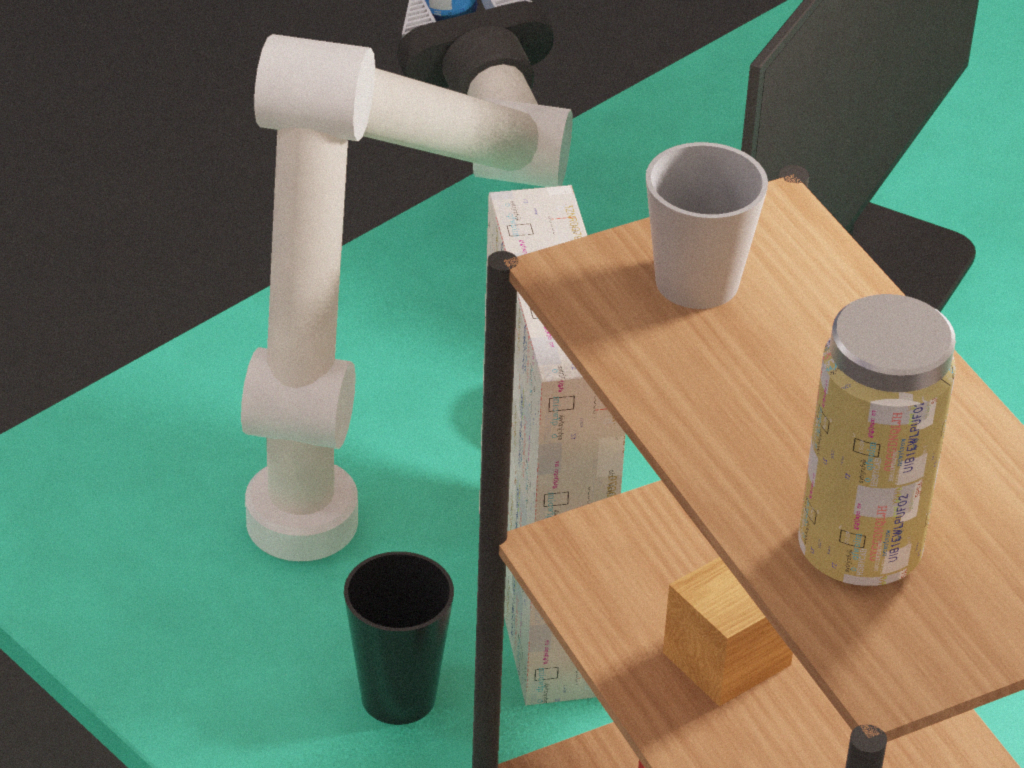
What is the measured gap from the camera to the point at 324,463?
2093 mm

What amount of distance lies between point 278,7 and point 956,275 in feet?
6.847

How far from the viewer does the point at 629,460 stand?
222.1cm

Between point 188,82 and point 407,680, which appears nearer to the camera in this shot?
point 407,680

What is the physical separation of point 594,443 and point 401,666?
224 millimetres

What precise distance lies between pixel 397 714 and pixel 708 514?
54.7 cm

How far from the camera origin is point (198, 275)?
3.814 meters

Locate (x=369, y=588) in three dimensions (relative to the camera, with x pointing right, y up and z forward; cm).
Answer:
(-10.0, -14.3, 199.3)

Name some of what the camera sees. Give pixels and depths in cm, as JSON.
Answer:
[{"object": "jar", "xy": [877, 439], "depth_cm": 140.2}, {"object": "cup", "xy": [398, 632], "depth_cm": 193.2}]

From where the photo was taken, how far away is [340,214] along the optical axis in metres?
1.996

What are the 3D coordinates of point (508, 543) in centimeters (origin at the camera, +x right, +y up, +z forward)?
(-0.2, -10.2, 181.6)

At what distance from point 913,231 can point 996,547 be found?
3.127 feet

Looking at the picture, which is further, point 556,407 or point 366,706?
point 366,706

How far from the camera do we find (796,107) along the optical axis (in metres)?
2.066

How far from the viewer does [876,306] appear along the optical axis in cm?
141.1

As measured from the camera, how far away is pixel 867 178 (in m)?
2.319

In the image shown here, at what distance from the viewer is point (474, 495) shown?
7.175 feet
